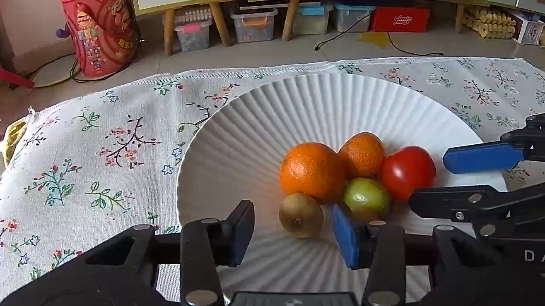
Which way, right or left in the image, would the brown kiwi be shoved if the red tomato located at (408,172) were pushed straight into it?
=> left
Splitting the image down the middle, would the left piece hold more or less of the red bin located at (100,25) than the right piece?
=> more
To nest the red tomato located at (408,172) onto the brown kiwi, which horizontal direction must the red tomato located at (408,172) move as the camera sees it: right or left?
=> left
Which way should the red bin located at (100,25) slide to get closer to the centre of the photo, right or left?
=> right
